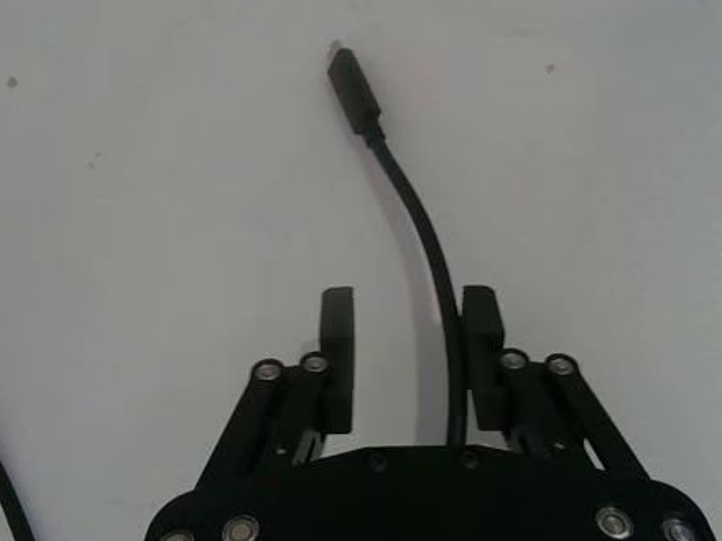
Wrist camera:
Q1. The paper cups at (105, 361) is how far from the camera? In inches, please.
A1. Paper cups not visible

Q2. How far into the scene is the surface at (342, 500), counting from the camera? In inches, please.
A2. 4.2 inches

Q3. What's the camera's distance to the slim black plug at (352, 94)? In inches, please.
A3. 7.8 inches

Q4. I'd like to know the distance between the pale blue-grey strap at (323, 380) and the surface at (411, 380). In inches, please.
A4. No pale blue-grey strap visible

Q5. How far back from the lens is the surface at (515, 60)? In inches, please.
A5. 8.1 inches

